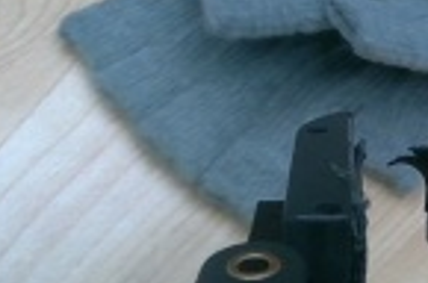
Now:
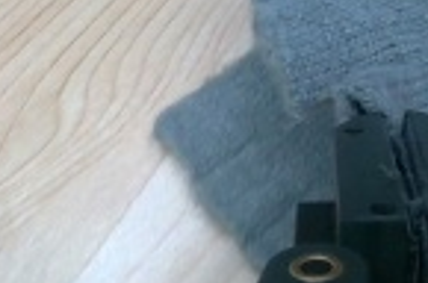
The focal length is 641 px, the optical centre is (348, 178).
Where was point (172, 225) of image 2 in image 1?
[80, 119]
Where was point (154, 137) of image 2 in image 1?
[63, 48]
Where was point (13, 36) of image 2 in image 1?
out of view
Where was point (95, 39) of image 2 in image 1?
out of view
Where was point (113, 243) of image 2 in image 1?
[24, 131]
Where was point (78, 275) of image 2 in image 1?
out of view
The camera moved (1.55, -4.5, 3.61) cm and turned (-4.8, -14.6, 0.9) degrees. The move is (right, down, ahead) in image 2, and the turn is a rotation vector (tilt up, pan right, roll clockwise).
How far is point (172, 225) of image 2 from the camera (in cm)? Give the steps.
In image 1: (80, 119)
Lens distortion: small
With the camera's turn undone = (80, 119) rotated by (4.8, 14.6, -0.9) degrees = (254, 73)
Parallax in y = 73 − 225 = -152 px
Pixels from centre = 73 − 178 = -105 px
Depth = (focal length × move down − pixels from centre × move ahead) / parallax = (641 × (-4.5) − (-105) × 3.61) / (-152) = (-2884.5 − (-379.05)) / (-152) = -2505.45 / (-152) = 16.5 cm
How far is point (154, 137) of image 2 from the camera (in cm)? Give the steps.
In image 1: (63, 48)
Lens distortion: small
With the camera's turn undone = (63, 48) rotated by (4.8, 14.6, -0.9) degrees = (236, 6)
Parallax in y = 6 − 137 = -131 px
Pixels from centre = 6 − 178 = -172 px
Depth = (focal length × move down − pixels from centre × move ahead) / parallax = (641 × (-4.5) − (-172) × 3.61) / (-131) = (-2884.5 − (-620.92)) / (-131) = -2263.58 / (-131) = 17.3 cm
